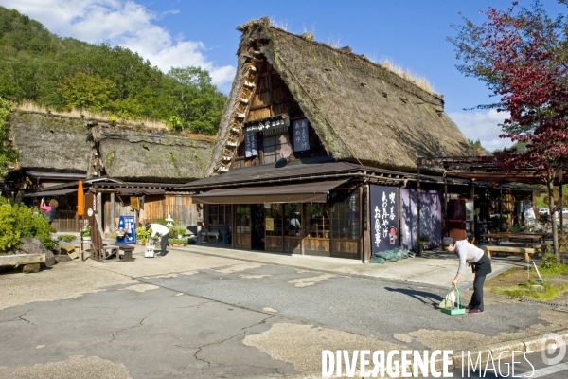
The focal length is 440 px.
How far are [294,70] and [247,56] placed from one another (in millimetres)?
2620

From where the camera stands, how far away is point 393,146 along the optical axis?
52.0ft

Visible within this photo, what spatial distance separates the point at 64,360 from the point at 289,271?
756cm

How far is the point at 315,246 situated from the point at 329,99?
5284mm

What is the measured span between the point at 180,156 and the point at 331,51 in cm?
1313

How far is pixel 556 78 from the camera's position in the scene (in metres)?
11.7

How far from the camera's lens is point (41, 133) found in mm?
28703

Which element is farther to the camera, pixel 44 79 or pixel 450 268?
pixel 44 79

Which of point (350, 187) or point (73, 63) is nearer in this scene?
point (350, 187)

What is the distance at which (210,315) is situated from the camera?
291 inches

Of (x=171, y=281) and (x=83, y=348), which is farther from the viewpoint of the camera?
(x=171, y=281)

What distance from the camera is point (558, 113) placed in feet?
37.8

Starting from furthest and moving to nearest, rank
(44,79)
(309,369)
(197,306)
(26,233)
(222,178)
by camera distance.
1. (44,79)
2. (222,178)
3. (26,233)
4. (197,306)
5. (309,369)

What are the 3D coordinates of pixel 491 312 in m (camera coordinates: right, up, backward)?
(3.57, -2.10, -7.50)

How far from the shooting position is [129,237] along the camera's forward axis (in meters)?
18.5

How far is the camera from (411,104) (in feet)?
72.4

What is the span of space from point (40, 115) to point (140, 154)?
9.19m

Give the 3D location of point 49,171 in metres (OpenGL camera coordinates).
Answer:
(-15.24, 1.14, -28.41)

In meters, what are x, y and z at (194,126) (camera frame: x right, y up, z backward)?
(-10.18, 7.16, -49.69)

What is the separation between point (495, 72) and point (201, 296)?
10.8m

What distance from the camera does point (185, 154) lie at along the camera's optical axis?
28.7 m

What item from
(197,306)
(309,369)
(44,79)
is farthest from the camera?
(44,79)

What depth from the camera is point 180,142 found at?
29.0m
